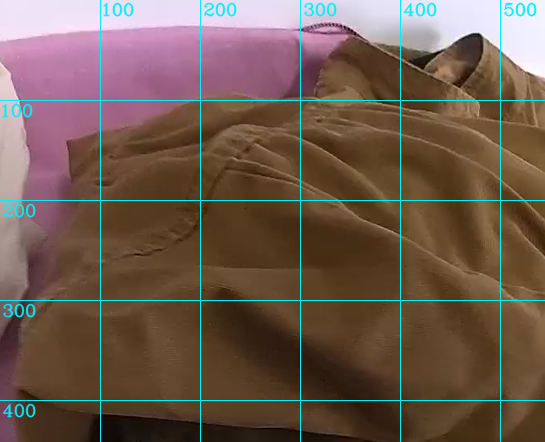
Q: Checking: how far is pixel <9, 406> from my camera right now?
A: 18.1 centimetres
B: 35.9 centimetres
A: A
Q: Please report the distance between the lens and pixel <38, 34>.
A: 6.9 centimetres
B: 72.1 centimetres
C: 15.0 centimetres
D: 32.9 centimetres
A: D
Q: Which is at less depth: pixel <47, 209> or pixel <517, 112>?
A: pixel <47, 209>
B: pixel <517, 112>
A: A
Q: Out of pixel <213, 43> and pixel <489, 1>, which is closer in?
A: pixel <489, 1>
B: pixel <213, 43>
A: B
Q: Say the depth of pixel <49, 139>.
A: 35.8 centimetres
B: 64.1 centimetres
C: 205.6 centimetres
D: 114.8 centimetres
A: A
